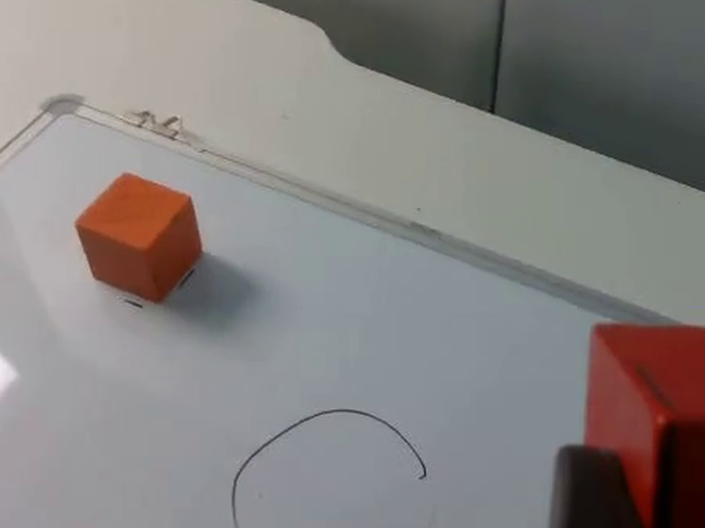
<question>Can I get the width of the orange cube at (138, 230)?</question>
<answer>74mm</answer>
